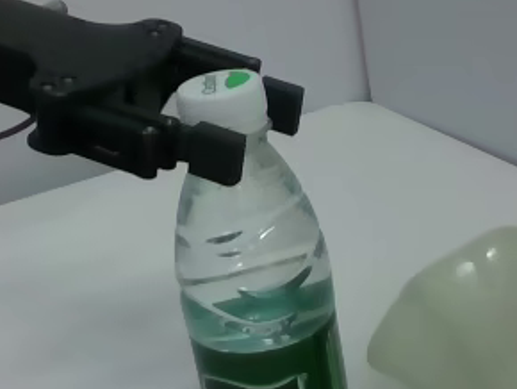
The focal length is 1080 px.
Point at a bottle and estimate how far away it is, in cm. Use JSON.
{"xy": [254, 270], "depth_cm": 39.5}
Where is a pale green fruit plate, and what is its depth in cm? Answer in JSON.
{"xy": [487, 323], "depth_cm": 49.1}
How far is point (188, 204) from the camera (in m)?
0.402
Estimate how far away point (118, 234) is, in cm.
73.2
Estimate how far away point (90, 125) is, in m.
0.372
